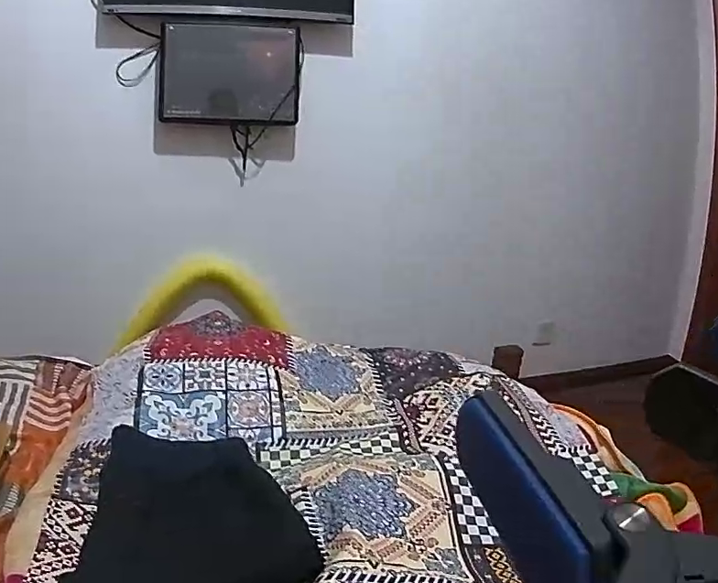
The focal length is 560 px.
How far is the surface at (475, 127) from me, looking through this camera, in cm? About 178.8 cm.
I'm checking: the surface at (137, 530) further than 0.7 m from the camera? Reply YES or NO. NO
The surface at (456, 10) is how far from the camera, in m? Its depth is about 1.656 m.
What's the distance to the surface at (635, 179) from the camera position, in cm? Around 208.5 cm.
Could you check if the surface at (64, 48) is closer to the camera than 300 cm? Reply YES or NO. YES
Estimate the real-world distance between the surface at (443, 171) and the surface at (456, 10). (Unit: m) 0.531 m
